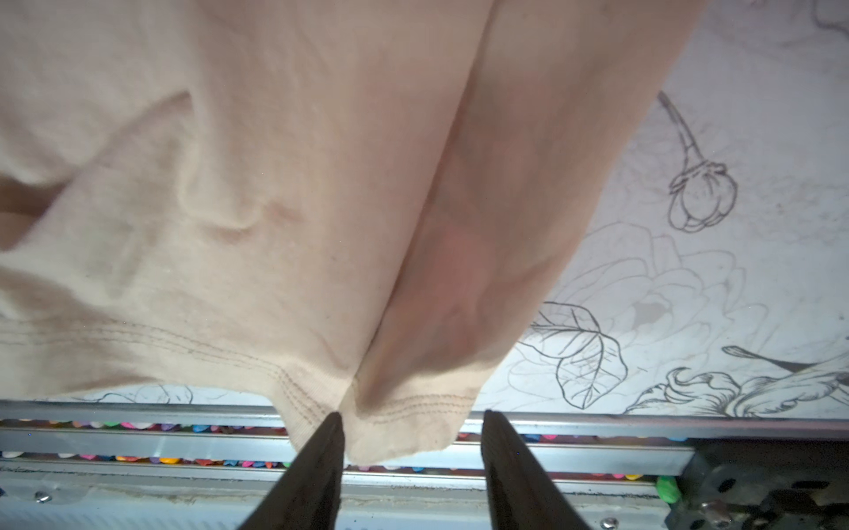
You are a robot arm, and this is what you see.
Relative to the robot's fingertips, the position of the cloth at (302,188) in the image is higher.
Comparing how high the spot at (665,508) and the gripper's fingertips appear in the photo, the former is lower.
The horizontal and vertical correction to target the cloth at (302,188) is 3.5 cm to the left and 6.6 cm up.
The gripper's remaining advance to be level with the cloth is 2.5 cm.
